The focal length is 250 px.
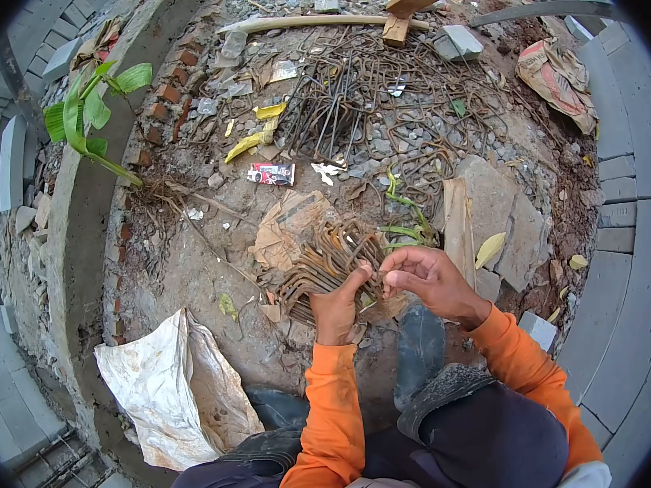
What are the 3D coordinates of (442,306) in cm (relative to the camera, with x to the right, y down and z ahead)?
(14.2, 7.4, 27.4)

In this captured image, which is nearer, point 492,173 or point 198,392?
point 492,173

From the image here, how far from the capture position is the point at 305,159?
55.8cm

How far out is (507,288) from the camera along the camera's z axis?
562 mm

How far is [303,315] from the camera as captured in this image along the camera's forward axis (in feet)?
1.259

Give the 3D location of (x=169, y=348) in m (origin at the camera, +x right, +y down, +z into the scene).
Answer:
(-0.369, 0.247, 0.470)

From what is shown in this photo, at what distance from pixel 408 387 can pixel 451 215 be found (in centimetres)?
36.4

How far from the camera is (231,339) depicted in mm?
541

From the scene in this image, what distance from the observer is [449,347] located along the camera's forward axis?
517mm

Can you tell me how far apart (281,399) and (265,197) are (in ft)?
1.564

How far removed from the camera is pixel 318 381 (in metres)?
0.316

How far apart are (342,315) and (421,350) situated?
0.868 feet

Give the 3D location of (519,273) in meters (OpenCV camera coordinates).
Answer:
(0.487, 0.070, 0.485)

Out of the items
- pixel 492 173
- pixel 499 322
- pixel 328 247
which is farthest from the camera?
pixel 492 173

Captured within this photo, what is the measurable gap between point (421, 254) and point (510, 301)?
20.86 inches

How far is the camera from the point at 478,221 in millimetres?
474

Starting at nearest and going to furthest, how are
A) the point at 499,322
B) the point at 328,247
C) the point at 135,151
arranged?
the point at 499,322, the point at 328,247, the point at 135,151

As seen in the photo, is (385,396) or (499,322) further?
(385,396)

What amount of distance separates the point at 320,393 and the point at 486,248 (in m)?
0.442

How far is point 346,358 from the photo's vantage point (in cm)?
33.3

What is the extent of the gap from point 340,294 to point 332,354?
8.5 cm

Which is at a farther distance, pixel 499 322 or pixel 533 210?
pixel 533 210

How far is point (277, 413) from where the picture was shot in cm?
47.9
